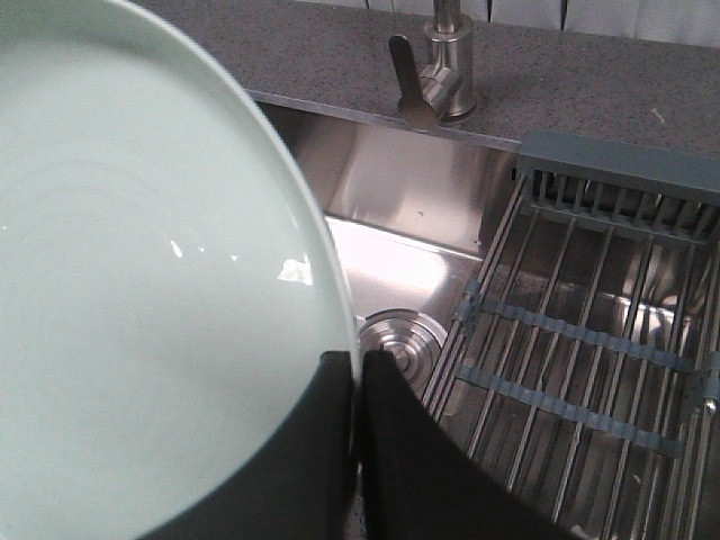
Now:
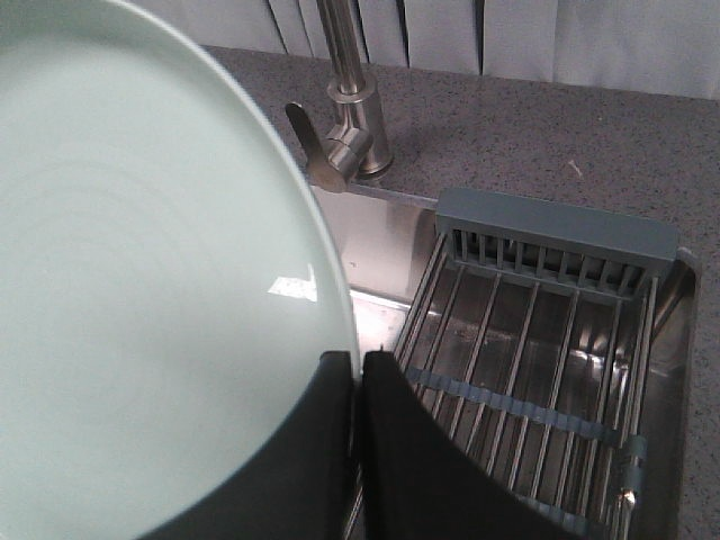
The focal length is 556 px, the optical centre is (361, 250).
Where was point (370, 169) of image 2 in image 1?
[455, 112]
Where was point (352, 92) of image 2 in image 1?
[449, 32]
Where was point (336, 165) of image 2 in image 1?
[430, 101]
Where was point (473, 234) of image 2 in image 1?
[552, 177]
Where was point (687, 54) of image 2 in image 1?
out of view
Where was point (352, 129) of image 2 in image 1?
[444, 69]
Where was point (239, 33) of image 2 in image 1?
out of view
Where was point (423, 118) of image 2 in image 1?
[504, 68]
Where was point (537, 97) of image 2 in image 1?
[619, 51]
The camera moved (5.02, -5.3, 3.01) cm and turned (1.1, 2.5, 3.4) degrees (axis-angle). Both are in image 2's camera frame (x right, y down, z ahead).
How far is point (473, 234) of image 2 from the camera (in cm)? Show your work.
Same point in image 1: (552, 177)
Lens distortion: small
Corrected for the turn = (552, 177) rotated by (-1.1, -2.5, -3.4) degrees = (521, 178)
Parallax in y = 178 - 234 = -56 px
Pixels from centre = 178 - 250 = -72 px
Depth = (focal length · move down - pixels from centre · move ahead) / parallax = (556 · (-5.3) - (-72) · 3.01) / (-56) = (-2946.8 - (-216.72)) / (-56) = -2730.08 / (-56) = 48.8 cm
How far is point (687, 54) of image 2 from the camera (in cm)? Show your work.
Same point in image 1: out of view, so can't triangulate
Estimated depth ≈ 49.4 cm
